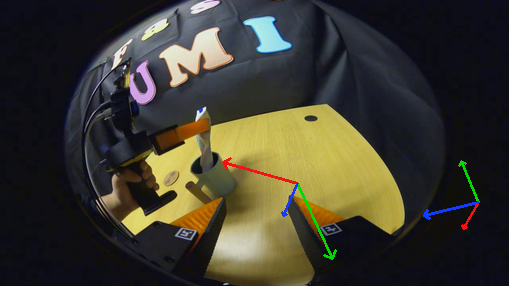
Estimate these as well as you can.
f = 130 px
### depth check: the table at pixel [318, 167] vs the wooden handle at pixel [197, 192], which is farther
the table

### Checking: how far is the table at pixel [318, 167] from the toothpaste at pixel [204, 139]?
26.5 cm

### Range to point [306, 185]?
24.7 cm

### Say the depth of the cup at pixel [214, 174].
25.7 cm

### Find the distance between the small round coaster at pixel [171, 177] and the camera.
37.5 cm

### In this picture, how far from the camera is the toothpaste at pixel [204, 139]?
23.6 cm

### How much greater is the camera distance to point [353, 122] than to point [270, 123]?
8.6 cm

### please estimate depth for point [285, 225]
18.5 cm

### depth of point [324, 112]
50.3 cm

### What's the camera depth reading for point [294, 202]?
12.7 cm

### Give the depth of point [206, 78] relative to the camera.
51.6 cm

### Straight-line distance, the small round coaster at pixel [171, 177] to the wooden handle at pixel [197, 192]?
23.2 cm

